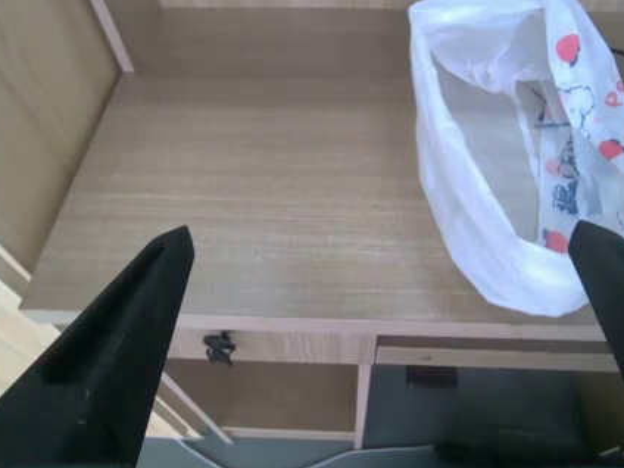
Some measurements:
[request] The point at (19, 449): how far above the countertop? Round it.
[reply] 29 cm
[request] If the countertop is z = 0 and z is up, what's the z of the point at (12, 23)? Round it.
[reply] 13 cm
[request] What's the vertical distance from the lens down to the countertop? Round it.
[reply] 36 cm
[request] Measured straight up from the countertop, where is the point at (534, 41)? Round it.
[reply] 8 cm
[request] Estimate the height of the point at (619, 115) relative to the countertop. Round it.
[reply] 5 cm
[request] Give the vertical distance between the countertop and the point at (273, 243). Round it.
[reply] 0 cm
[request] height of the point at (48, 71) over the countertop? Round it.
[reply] 8 cm
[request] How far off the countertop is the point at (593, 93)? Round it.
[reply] 6 cm
